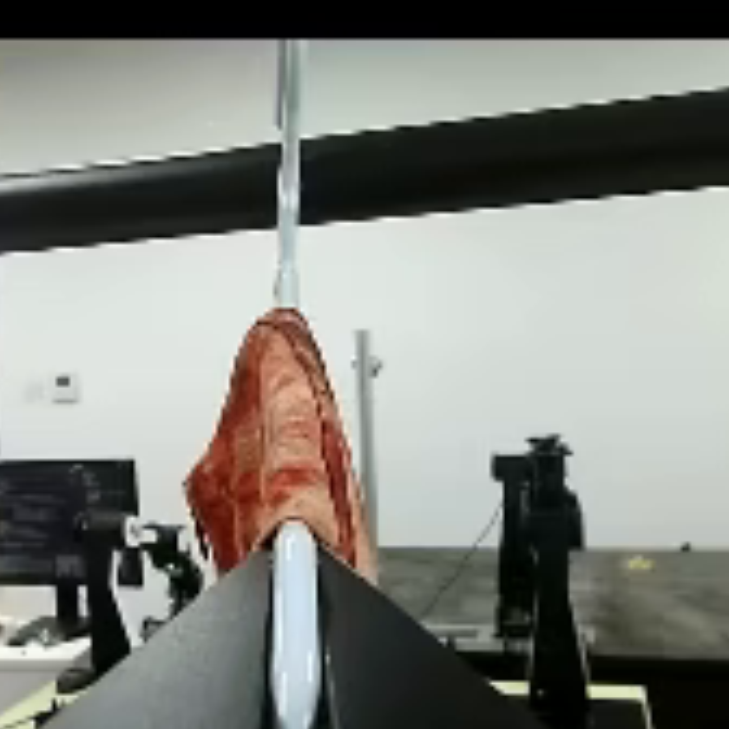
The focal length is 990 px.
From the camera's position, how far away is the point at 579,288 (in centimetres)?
257.6

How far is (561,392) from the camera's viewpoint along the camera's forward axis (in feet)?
8.324

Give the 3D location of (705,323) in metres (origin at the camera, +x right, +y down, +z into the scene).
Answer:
(0.823, -0.096, 2.510)

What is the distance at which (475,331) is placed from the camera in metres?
2.602

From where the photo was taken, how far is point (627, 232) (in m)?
2.583

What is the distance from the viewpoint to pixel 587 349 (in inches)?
100.18

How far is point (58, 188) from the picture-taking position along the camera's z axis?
1.474ft

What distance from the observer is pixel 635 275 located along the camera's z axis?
255.8 cm

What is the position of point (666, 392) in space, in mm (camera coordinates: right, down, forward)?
(731, 72, 2493)

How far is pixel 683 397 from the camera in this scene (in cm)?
248.5

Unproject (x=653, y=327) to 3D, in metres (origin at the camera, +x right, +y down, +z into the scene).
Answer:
(0.705, -0.087, 2.527)

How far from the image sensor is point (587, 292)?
257.0 centimetres
